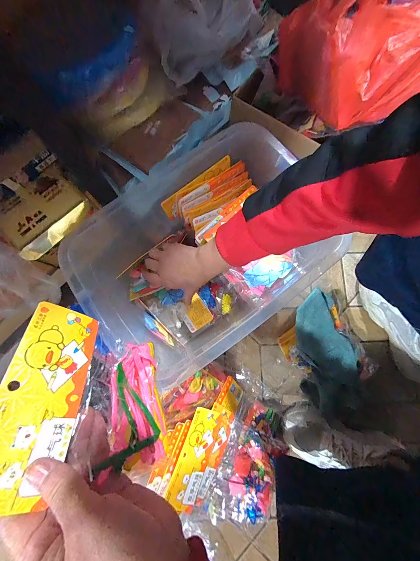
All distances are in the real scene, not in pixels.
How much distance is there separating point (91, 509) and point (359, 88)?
49.7 centimetres

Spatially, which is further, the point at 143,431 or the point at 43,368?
the point at 143,431

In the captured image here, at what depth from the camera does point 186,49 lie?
0.412 m

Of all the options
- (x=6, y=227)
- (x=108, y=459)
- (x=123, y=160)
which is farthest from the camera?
(x=123, y=160)

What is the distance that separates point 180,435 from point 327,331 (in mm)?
351

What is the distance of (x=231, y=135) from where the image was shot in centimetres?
38.6

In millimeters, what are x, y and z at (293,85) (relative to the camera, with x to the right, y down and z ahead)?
(134, -314, 369)

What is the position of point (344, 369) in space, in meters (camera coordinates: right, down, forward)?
(0.268, 0.177, 0.455)

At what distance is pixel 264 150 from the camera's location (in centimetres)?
38.8

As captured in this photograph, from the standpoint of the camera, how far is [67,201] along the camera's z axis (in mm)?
326

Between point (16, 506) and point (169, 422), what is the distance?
10.44 inches

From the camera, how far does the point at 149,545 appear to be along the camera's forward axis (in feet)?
0.484

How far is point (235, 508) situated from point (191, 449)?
0.383ft

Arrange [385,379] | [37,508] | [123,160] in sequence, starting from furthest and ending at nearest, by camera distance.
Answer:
[385,379], [123,160], [37,508]

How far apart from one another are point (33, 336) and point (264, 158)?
1.354ft

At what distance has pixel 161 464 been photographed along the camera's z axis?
15.16 inches

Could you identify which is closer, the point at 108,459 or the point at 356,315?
the point at 108,459

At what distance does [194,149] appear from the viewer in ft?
1.351

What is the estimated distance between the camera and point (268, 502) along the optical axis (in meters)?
0.353

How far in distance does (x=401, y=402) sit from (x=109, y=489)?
587 millimetres

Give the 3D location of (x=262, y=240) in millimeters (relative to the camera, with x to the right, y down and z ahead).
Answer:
(65, -49, 284)

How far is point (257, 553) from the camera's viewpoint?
0.459 m

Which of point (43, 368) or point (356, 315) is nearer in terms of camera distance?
point (43, 368)
